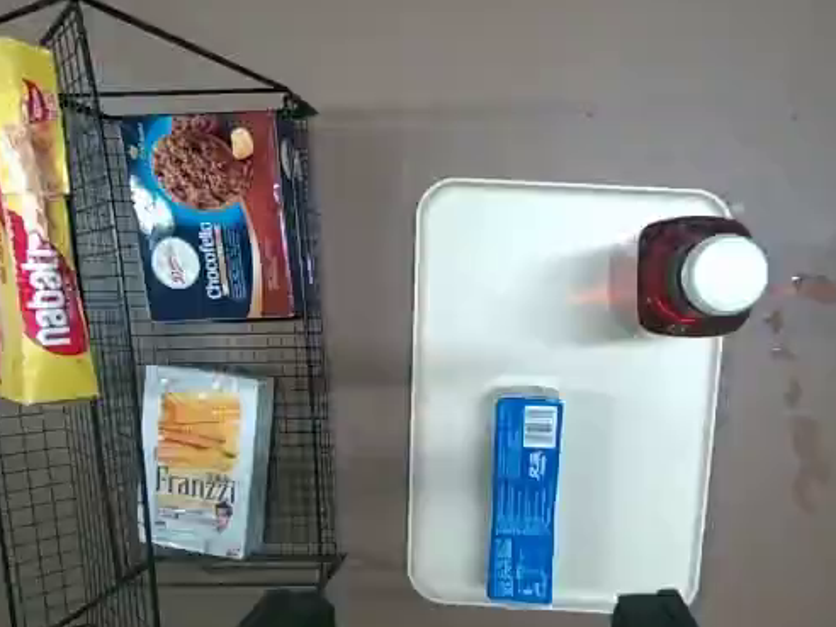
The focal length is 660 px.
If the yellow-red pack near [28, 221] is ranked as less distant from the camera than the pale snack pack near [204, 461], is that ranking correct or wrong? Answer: Correct.
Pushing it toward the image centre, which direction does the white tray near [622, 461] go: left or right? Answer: Left.
